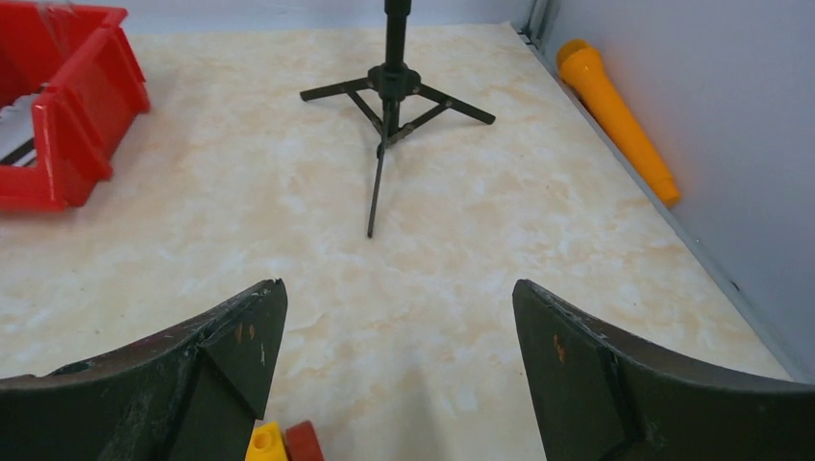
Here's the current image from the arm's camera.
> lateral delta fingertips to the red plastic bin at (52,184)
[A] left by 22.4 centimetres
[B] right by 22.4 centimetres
[A] left by 22.4 centimetres
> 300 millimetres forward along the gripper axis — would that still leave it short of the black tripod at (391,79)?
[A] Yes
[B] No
[B] No
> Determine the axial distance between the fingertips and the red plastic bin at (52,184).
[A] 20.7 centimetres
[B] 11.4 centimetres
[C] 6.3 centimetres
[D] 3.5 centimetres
[B] 11.4 centimetres
